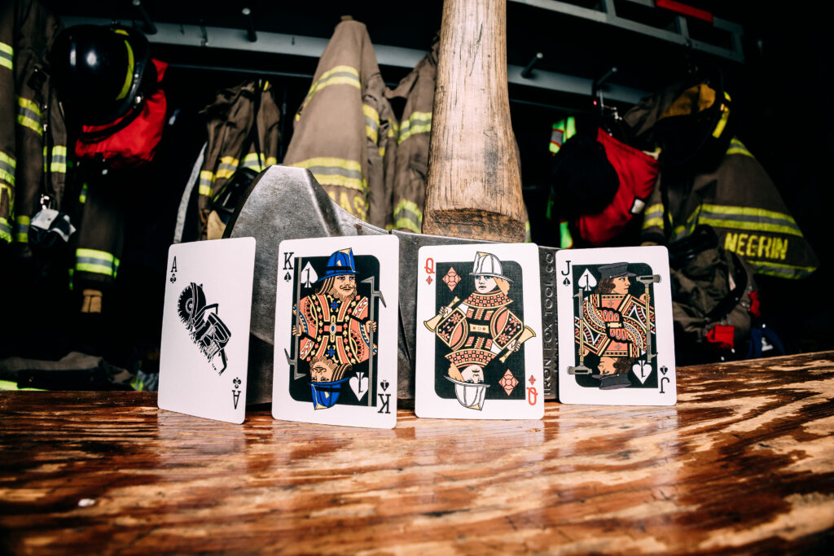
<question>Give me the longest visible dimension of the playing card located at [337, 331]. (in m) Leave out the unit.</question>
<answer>0.088</answer>
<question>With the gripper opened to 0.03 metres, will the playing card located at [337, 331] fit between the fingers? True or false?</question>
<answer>false</answer>
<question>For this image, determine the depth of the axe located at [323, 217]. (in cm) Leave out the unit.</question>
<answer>23.0</answer>
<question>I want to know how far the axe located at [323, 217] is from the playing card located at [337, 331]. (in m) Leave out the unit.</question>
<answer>0.060</answer>
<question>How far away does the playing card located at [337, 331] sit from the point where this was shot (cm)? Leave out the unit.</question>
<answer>21.2</answer>
